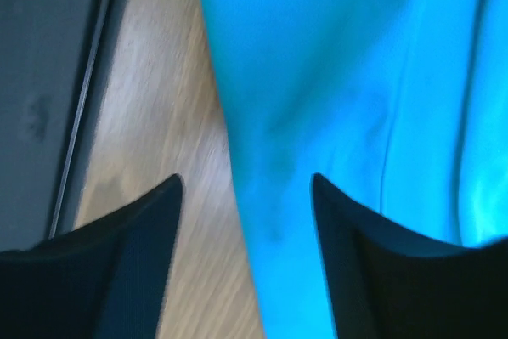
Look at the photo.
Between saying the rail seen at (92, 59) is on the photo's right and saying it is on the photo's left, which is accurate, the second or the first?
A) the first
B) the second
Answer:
B)
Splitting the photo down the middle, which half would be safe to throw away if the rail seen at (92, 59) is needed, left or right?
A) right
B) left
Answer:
A)
